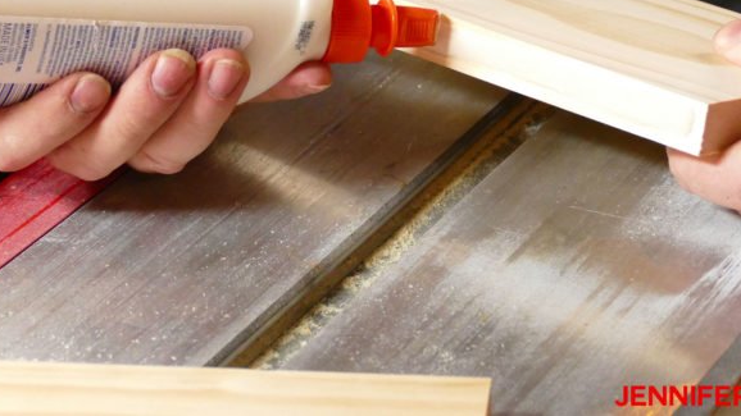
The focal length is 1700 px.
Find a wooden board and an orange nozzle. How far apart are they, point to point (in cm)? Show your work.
Wooden board: pixel (566, 36), depth ≈ 70.6 cm
Orange nozzle: pixel (374, 26), depth ≈ 71.0 cm
Difference across the image ≈ 7.9 cm
Depth difference = 71.0 - 70.6 = 0.4 cm
Total distance = sqrt(difference across the image^2 + depth difference^2) = sqrt(7.9^2 + 0.4^2) = 7.9 cm
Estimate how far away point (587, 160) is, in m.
0.73
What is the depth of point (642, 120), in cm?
67.6
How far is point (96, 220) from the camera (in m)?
0.70
